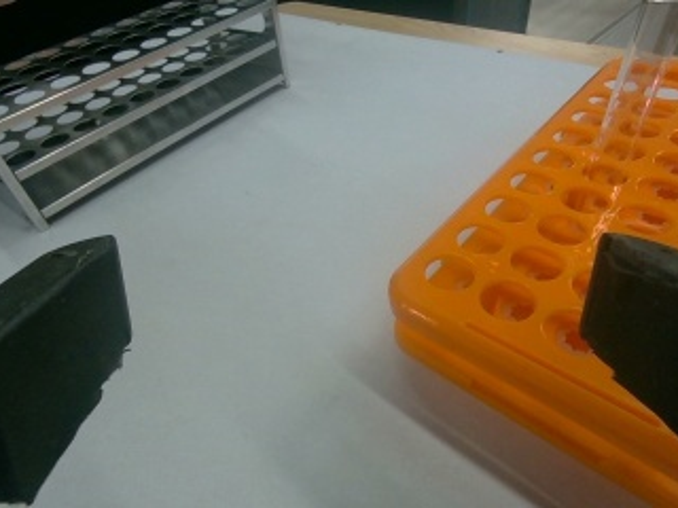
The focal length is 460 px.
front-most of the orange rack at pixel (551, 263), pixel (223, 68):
The orange rack at pixel (551, 263)
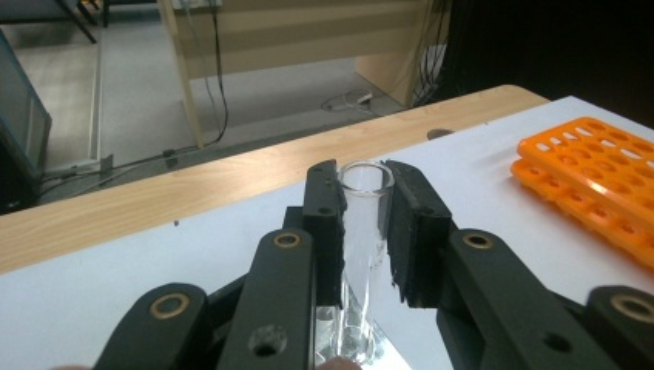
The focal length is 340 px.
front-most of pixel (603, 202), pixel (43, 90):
Pixel (603, 202)
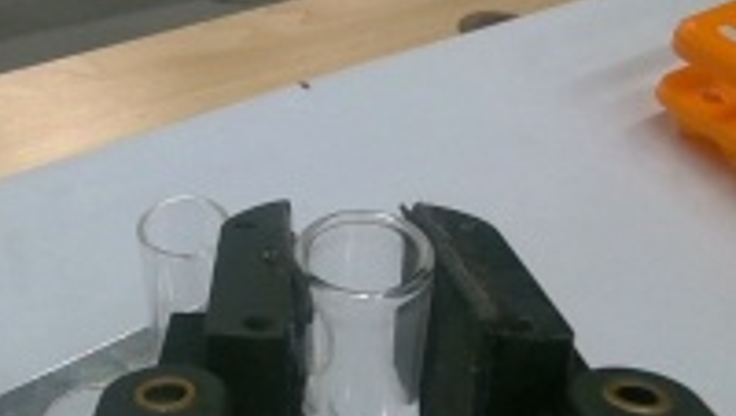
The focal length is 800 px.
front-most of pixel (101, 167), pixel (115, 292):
Pixel (115, 292)
